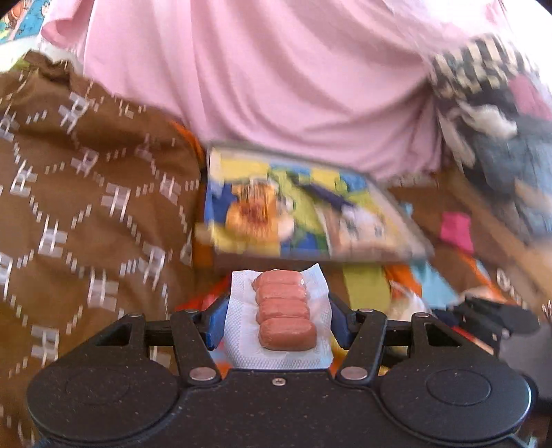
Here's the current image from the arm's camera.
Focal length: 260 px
From where this photo was taken, how far away is the surface at (x=146, y=251)?
21.5 cm
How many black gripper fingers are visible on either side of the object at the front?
Two.
Please tell me whether the pink cloth at (x=276, y=86) or the surface at (x=211, y=58) is farther from the camera.
the pink cloth at (x=276, y=86)
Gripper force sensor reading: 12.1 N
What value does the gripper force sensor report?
12.1 N.
Give me the depth of the shallow tray at (x=396, y=214).
46.1 cm
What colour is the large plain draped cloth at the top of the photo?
Light pink.
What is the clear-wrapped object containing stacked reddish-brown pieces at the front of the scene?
It is a plastic-wrapped pack of what appear to be sausages.
